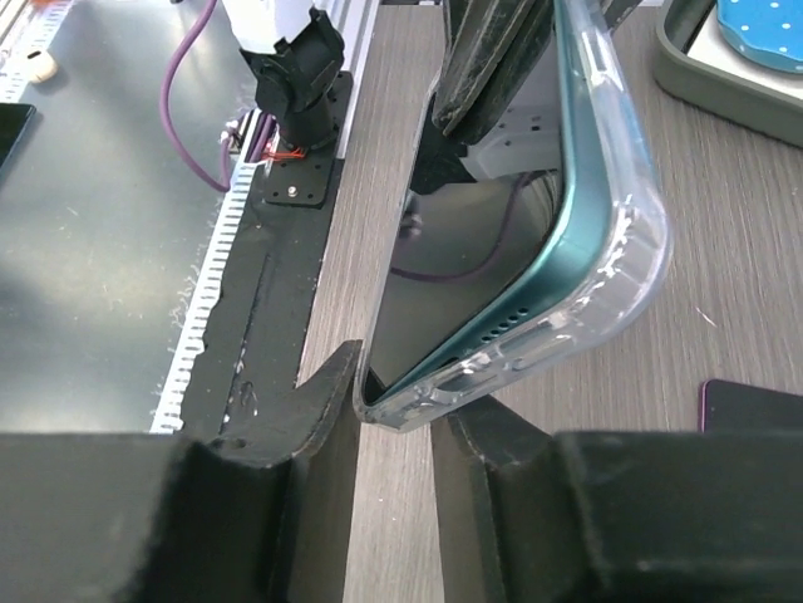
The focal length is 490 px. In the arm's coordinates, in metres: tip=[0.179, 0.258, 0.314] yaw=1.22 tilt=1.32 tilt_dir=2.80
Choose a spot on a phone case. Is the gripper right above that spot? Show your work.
Phone case: pixel (622, 279)
Going straight down, the gripper lands at: (419, 471)
Offset right in the picture ≈ 0.036 m
Offset up in the picture ≈ -0.018 m (as if seen from straight overhead; perspective puts the point's pixel above the landing spot)
Picture right, in the arm's axes = (cos(yaw), sin(yaw)) = (cos(1.22), sin(1.22)) = (0.344, 0.939)
Picture up, in the arm's axes = (-sin(yaw), cos(yaw)) = (-0.939, 0.344)
Move = offset right × picture right + offset up × picture up = 0.036 × (0.344, 0.939) + (-0.018) × (-0.939, 0.344) = (0.029, 0.028) m
New position = tip + move = (0.179, 0.258) + (0.029, 0.028) = (0.208, 0.286) m
Distance to move = √(0.029² + 0.028²) = 0.040 m
Lined up (within 0.02 m)? 0.040 ≥ 0.02, so no
